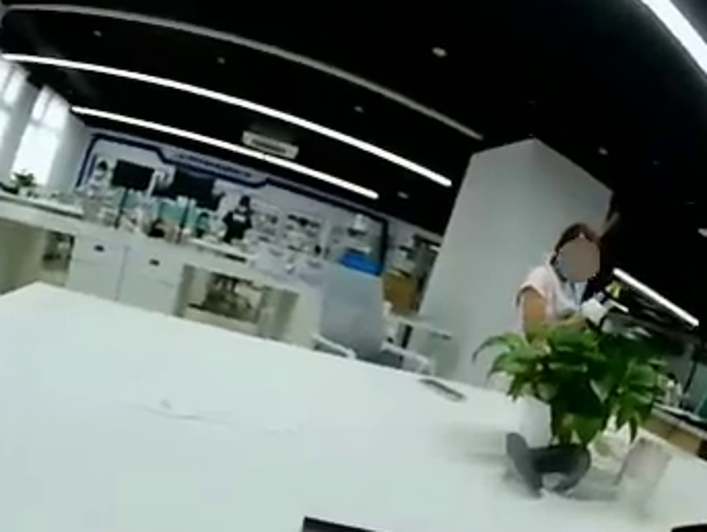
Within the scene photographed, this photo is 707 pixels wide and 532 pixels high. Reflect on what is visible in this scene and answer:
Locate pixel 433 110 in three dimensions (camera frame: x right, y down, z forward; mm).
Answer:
(488, -1021, 2680)

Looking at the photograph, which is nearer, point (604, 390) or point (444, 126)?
point (604, 390)

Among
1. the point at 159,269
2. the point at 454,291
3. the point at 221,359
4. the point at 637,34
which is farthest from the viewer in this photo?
the point at 454,291

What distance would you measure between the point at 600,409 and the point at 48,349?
0.97 metres

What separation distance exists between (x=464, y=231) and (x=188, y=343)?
2091 mm

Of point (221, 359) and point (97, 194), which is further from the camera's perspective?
point (97, 194)

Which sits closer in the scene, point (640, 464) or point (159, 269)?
point (640, 464)

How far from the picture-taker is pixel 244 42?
252.4 centimetres

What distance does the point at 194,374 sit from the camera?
2.366ft

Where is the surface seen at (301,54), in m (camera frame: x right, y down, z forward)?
(-0.361, -1.340, 2.528)

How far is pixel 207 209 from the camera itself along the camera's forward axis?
143.23 inches

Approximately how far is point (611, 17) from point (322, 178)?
2870mm

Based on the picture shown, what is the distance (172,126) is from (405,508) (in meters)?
3.96

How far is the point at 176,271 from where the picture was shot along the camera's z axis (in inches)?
83.54

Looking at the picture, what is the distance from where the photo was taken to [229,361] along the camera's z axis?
848mm

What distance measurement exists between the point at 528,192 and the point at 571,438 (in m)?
1.80

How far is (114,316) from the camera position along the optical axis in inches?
34.90

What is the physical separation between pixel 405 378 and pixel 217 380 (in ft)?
1.80

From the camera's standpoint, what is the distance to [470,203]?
8.768 feet

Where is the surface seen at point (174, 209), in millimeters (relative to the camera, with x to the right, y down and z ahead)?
(-1534, -516, 3497)

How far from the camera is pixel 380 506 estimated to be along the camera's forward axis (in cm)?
46.8

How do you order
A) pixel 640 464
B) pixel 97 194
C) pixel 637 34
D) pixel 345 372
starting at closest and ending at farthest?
pixel 640 464
pixel 345 372
pixel 637 34
pixel 97 194

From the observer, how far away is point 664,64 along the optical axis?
1.42 m
